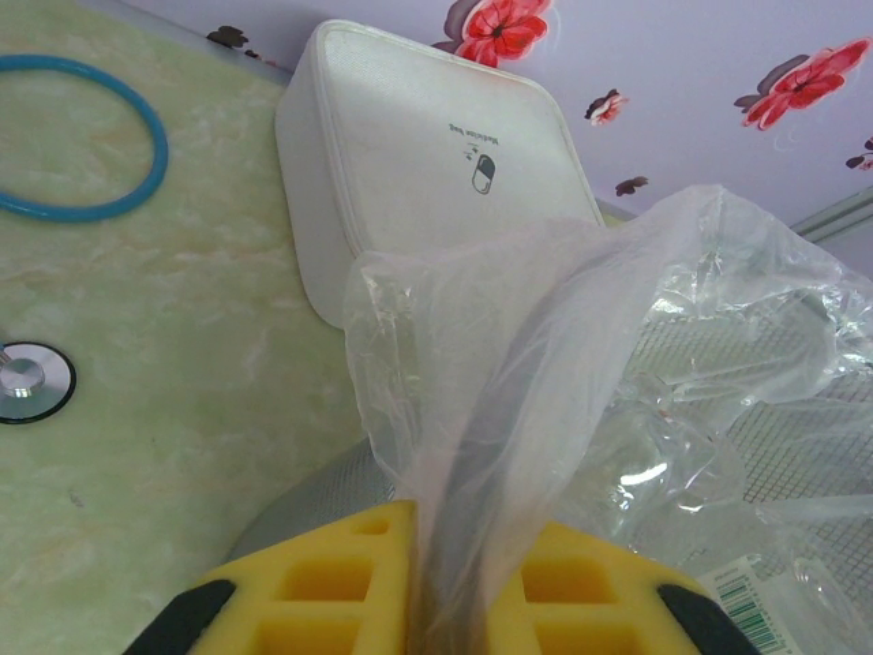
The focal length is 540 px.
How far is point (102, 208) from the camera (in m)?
0.335
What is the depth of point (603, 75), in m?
0.525
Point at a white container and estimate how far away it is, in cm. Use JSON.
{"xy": [416, 149], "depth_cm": 38.6}
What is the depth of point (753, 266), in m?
0.173
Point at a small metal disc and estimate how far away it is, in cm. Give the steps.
Position in the image: (37, 378)
Edges: (38, 344), (38, 419)
Apparent size = 419 - 344 = 75 px
Actual size ~ 4.1 cm
Depth = focal length * actual size / apparent size = 540 * 4.1 / 75 = 29.5 cm
